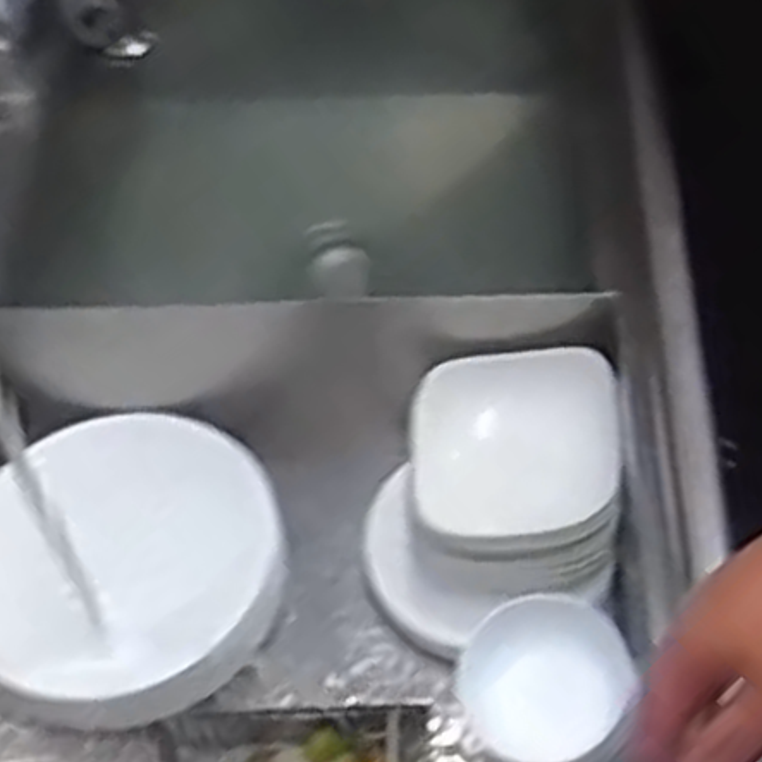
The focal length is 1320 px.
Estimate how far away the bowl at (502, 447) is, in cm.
95.9
